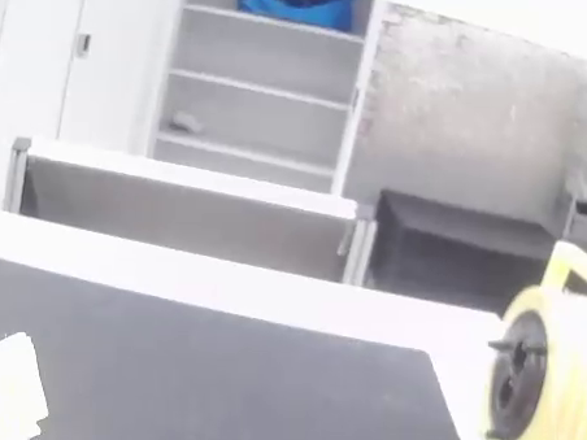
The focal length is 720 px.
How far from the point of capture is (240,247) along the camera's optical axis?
1.562m

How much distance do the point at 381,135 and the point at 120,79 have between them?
5.393 ft

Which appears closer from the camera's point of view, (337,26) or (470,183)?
(337,26)

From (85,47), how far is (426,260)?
215.9 cm

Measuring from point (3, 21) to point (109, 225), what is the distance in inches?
109.87

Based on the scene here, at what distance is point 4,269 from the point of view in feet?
2.850

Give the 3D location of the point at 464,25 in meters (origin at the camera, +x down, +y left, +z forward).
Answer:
(-1.221, -1.065, 4.227)

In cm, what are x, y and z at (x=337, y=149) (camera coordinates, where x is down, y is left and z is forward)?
(-40.6, -25.2, 415.9)

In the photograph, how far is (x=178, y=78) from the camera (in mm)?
4136

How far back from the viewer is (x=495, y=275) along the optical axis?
127.98 inches

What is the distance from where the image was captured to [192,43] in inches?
160.51

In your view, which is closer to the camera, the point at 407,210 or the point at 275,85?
the point at 407,210

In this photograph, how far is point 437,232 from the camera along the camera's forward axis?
3295mm

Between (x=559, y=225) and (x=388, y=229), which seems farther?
(x=559, y=225)

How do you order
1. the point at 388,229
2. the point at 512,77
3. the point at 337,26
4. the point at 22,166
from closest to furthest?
the point at 22,166
the point at 388,229
the point at 337,26
the point at 512,77

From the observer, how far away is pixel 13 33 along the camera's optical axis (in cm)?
374.7

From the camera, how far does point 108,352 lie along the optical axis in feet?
2.342

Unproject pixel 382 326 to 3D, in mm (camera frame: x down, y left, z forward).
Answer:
(152, -128, 1020)

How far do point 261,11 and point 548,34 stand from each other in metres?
1.849

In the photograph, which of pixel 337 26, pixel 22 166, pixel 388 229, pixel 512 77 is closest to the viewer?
pixel 22 166

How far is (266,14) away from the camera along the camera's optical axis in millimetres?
3803

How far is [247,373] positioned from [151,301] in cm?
19.7

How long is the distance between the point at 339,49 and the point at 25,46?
5.983 ft
